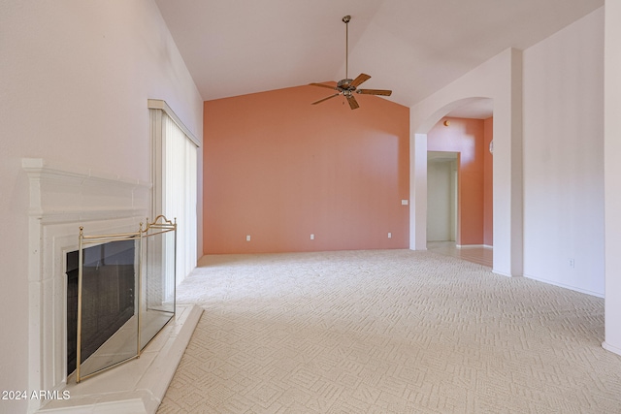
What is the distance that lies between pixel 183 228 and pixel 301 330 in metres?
2.59

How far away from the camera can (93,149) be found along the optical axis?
1.87 m

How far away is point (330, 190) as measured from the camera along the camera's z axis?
680 centimetres

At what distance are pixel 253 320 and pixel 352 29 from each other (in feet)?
15.0

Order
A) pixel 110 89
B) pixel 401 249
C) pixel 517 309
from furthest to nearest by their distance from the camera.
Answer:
pixel 401 249 → pixel 517 309 → pixel 110 89

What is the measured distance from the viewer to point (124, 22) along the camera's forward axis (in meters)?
2.32

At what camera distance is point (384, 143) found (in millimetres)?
7109

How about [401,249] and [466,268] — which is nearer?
[466,268]

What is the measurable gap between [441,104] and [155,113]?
5.35m

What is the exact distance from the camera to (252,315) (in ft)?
9.32

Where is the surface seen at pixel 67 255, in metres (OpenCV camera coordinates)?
(-1.31, 0.26, 1.57)

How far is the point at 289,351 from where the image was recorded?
2.14 meters

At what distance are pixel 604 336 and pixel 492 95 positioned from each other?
384 centimetres

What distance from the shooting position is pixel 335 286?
3879 mm

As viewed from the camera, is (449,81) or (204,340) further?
(449,81)

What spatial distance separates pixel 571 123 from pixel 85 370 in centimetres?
556

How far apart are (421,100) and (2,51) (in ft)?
22.8

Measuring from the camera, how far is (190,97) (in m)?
4.88

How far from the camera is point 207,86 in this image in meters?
5.47

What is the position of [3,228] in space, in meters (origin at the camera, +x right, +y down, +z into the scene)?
(-1.27, 0.09, 1.21)

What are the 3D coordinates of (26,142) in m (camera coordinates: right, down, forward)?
(-1.29, -0.30, 1.32)

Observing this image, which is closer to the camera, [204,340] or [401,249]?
[204,340]

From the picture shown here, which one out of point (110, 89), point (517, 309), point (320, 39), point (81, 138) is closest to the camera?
point (81, 138)
